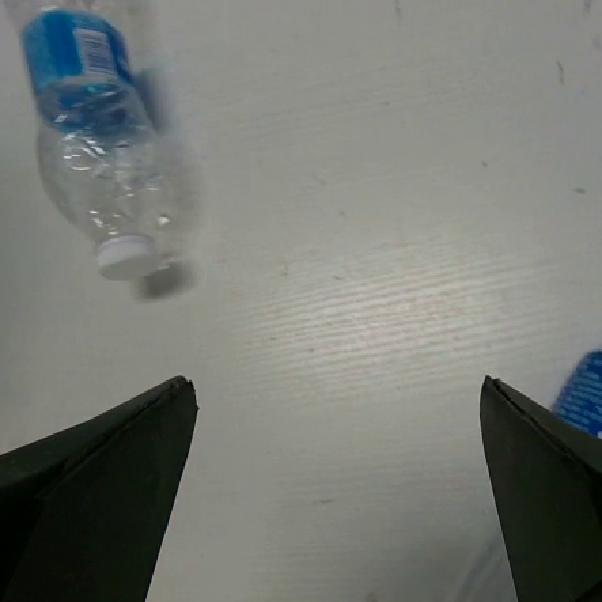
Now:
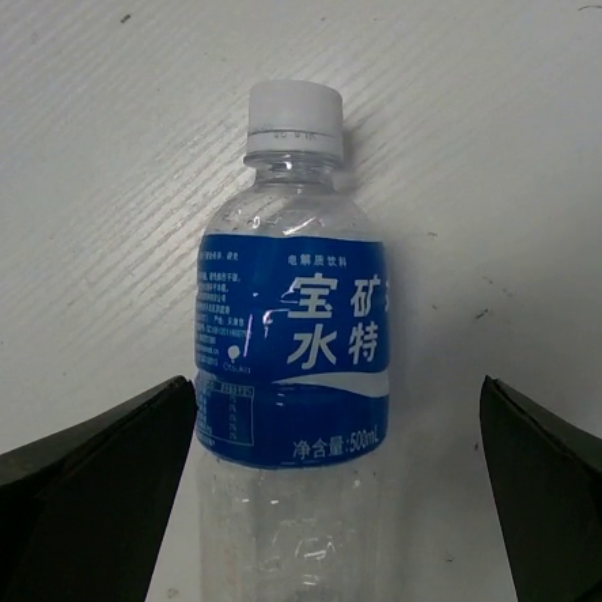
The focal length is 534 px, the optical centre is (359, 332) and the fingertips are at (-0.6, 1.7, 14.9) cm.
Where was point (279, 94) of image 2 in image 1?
out of view
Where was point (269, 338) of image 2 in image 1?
out of view
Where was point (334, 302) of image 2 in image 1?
out of view
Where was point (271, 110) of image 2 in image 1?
out of view
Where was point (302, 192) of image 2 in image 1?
out of view
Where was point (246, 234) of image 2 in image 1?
out of view
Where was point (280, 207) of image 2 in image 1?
out of view
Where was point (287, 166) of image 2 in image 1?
out of view
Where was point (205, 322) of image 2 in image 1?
[583, 407]
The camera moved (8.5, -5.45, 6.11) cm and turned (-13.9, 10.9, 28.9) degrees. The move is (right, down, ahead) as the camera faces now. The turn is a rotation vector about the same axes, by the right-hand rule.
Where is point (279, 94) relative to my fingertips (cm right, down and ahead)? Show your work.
Same point in image 1: out of view, so can't triangulate
Depth by eye ≈ 15.7 cm
Right of the camera = (x − centre x) × depth ÷ focal length = (279 − 359) × 15.7 ÷ 534 = -2.4 cm
Down from the camera = (y − centre y) × depth ÷ focal length = (94 − 332) × 15.7 ÷ 534 = -7.0 cm
From the fingertips = (right, down, depth) − fingertips = (-2.4, -7.0, 15.7) − (-0.6, 1.7, 14.9) = (-1.8, -8.7, 0.8) cm
If I closed now, would that point be between the fingertips? no
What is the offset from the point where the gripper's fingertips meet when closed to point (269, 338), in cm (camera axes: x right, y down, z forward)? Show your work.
Same point in image 1: out of view, so can't triangulate
Depth by eye ≈ 14.8 cm
Right of the camera = (x − centre x) × depth ÷ focal length = (269 − 359) × 14.8 ÷ 534 = -2.5 cm
Down from the camera = (y − centre y) × depth ÷ focal length = (338 − 332) × 14.8 ÷ 534 = 0.2 cm
From the fingertips = (right, down, depth) − fingertips = (-2.5, 0.2, 14.8) − (-0.6, 1.7, 14.9) = (-1.9, -1.5, -0.1) cm
If I closed now, would that point be between the fingertips? maybe
